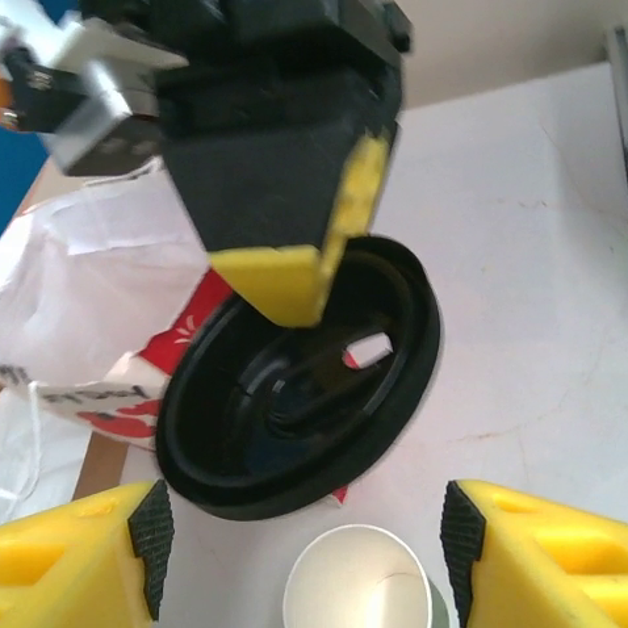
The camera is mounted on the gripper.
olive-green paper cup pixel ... (359, 585)
